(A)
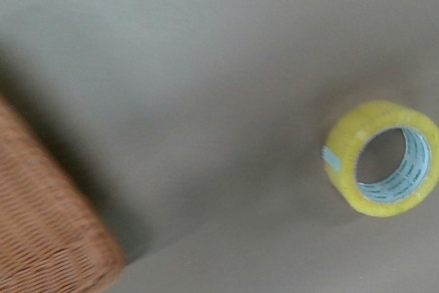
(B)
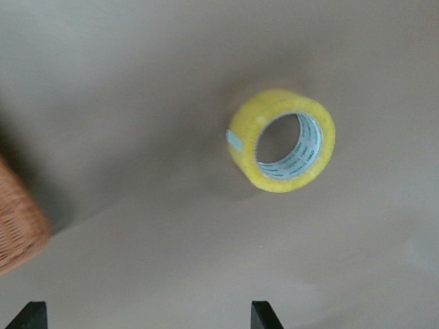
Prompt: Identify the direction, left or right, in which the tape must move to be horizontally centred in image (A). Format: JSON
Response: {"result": "left"}

